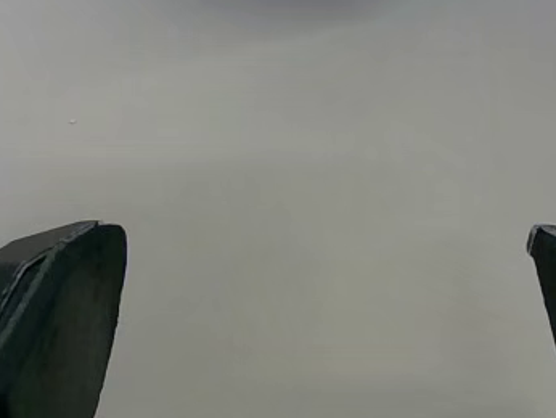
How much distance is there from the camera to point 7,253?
7.8 cm

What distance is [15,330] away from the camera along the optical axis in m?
0.064

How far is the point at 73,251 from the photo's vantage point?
0.260 feet

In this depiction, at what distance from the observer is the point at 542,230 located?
9.7 cm
